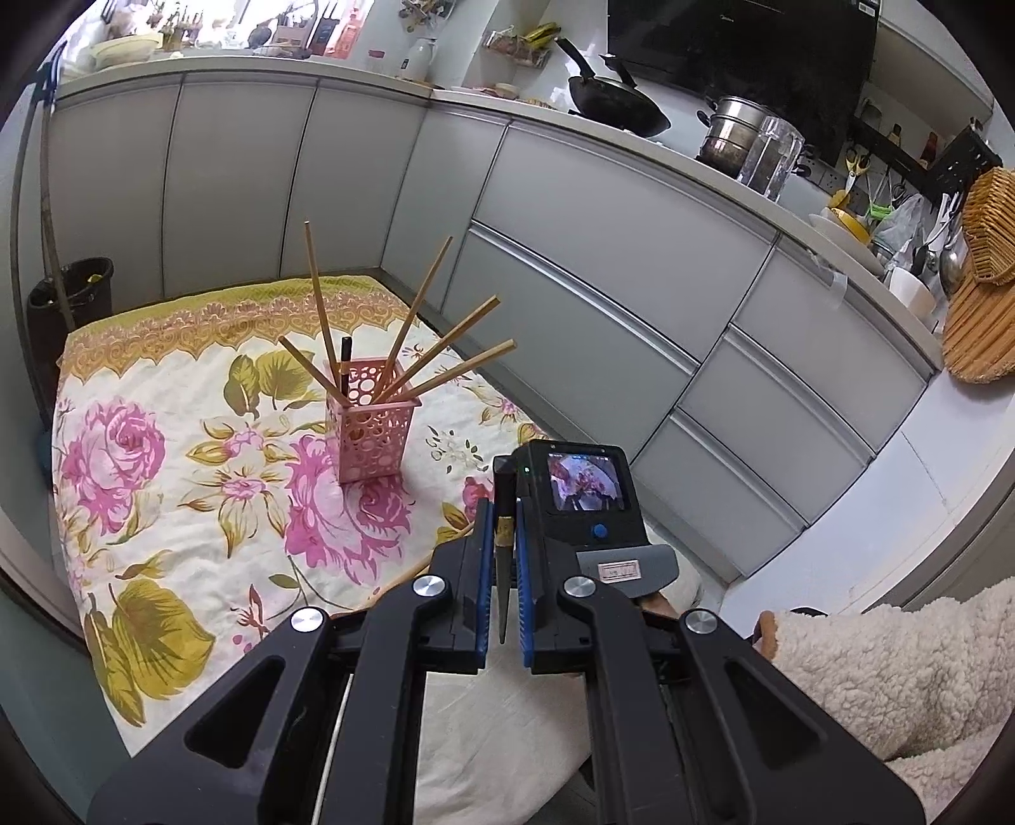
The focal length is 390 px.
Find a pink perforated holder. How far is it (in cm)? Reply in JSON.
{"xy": [365, 436], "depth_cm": 33.9}
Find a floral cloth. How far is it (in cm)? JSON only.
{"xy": [206, 516], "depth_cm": 26.9}
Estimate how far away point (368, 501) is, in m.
0.361
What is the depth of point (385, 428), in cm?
34.6
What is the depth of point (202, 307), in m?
0.446
